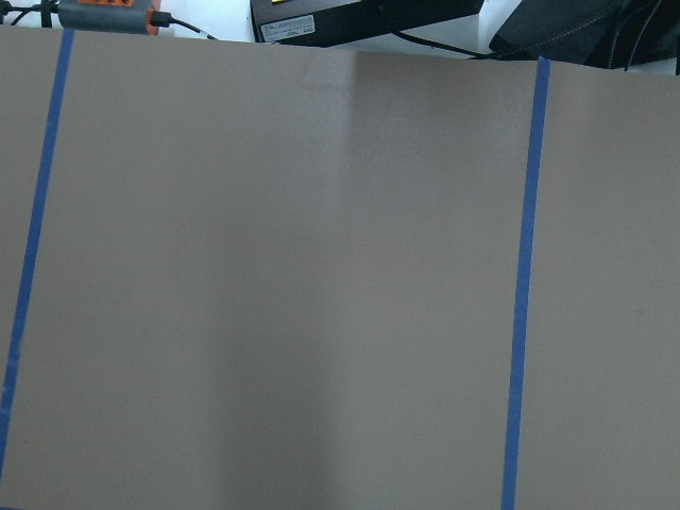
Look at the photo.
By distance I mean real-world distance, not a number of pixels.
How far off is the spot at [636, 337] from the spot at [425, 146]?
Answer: 22.4 centimetres
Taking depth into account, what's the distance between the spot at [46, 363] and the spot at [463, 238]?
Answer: 35.1 centimetres
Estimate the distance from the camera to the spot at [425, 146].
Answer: 40.2 centimetres
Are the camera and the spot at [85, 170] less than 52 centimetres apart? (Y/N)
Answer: Y
